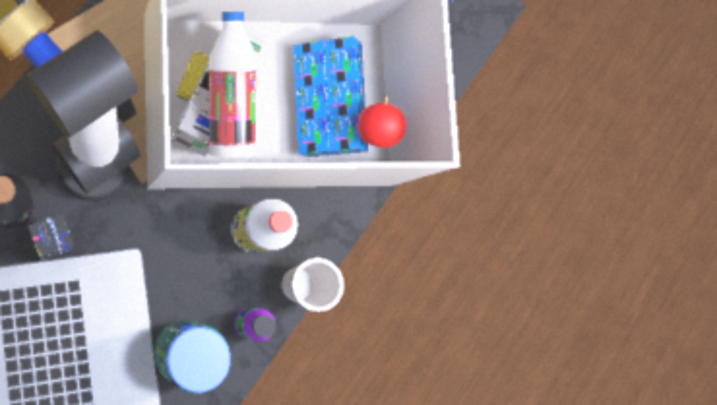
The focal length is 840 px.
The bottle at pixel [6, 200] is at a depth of 91.4 centimeters.
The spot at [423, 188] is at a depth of 231.5 centimeters.
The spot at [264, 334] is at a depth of 114.1 centimeters.
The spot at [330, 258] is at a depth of 128.2 centimeters.
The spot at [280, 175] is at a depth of 111.9 centimeters.
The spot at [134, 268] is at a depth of 116.9 centimeters.
